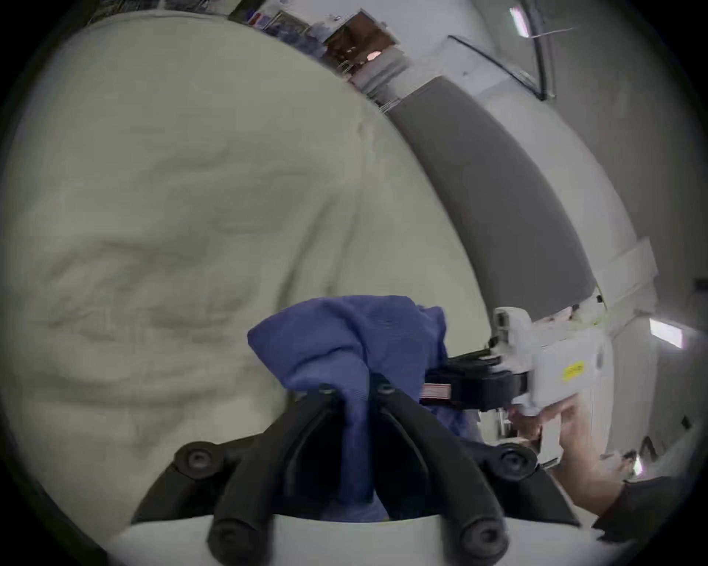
The distance between the camera and the point at (512, 279) comes out to 26 inches.
The distance between the camera and the point at (517, 264) comes out to 26 inches.
The distance between the camera and the point at (415, 189) comes out to 25 inches.
The distance between the camera and the point at (451, 164) comes out to 33 inches.
The distance between the camera and the point at (455, 221) comes out to 33 inches.
The distance between the camera and the point at (482, 206) comes out to 30 inches.
distance from the point at (512, 279) to the point at (427, 167) is roughly 26 inches
Seen from the camera, the point at (427, 167) lies at a depth of 36 inches.
